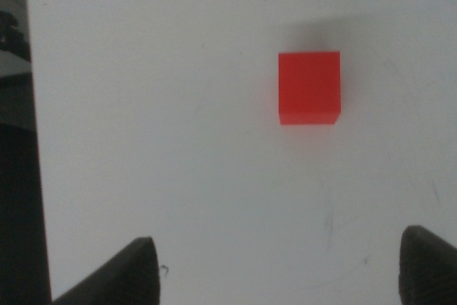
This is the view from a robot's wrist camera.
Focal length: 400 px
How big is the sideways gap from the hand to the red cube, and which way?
right by 2.6 cm
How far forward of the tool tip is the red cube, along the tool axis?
approx. 20.2 cm
